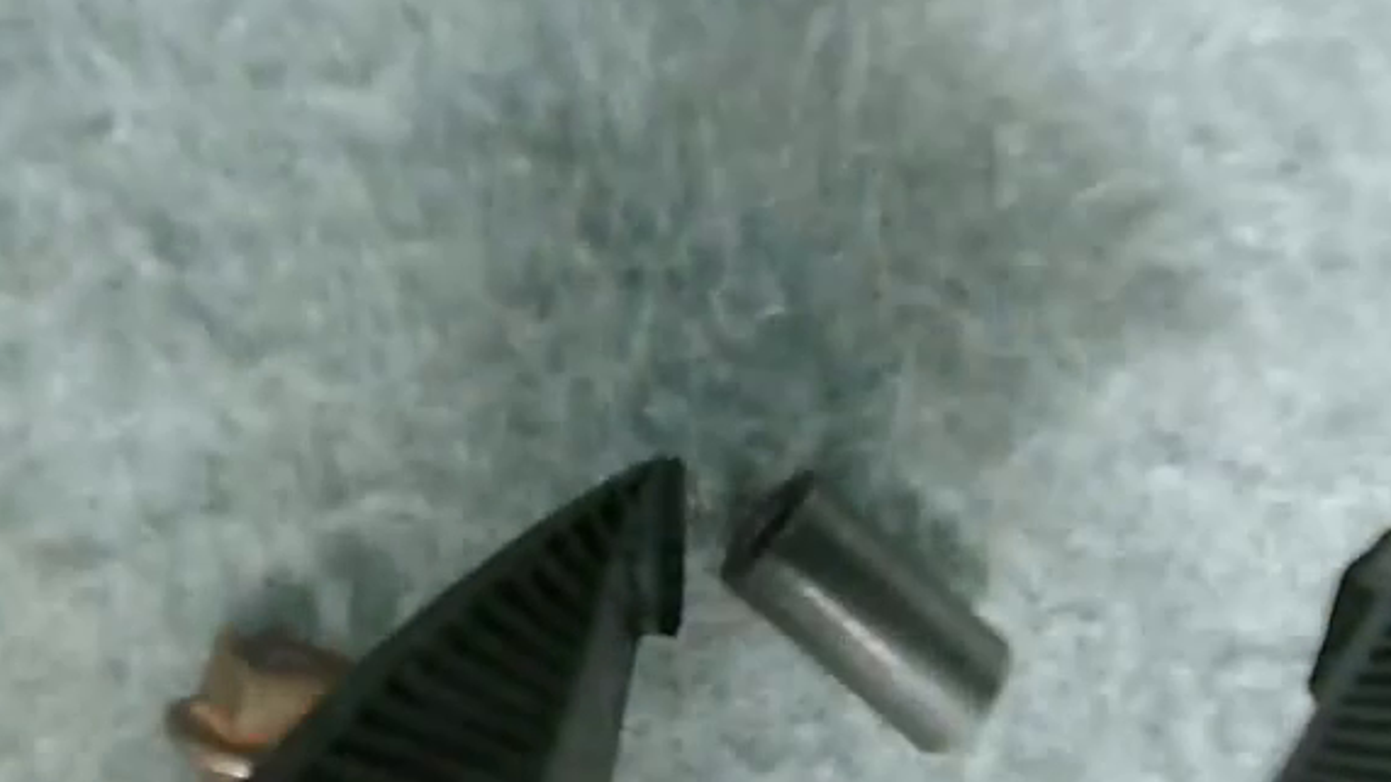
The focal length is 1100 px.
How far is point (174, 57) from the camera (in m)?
0.131
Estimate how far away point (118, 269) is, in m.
0.126
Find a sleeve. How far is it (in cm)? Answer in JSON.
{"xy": [863, 610], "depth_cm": 12.9}
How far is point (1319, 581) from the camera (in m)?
0.163
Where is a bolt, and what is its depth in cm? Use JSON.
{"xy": [252, 695], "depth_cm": 11.4}
